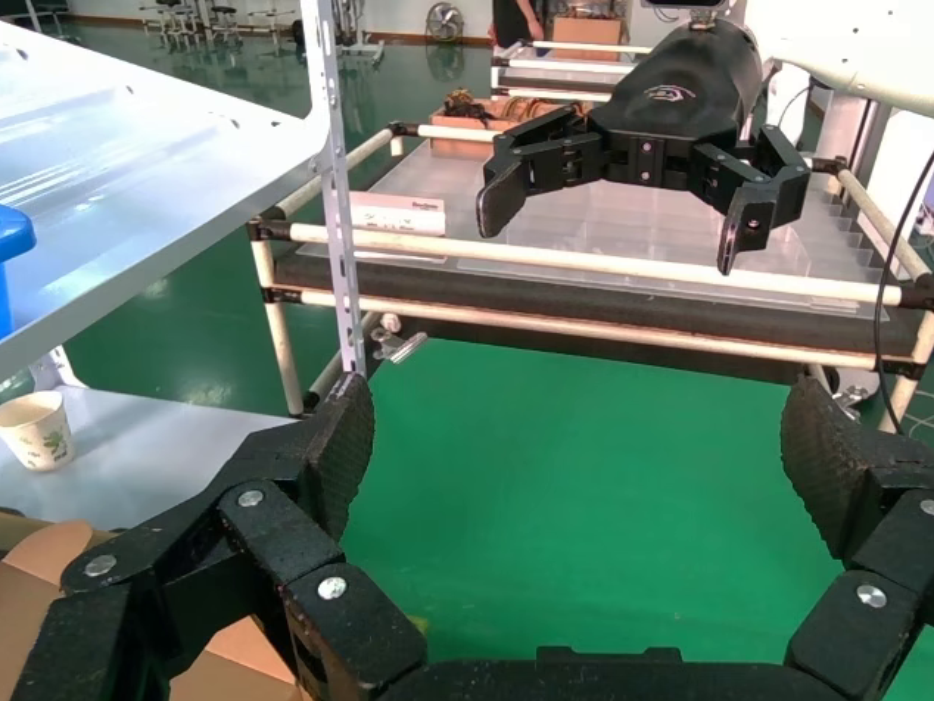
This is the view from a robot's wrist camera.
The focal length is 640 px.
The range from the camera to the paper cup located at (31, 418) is 30.7 in.
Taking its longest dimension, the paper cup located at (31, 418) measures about 3.7 in.
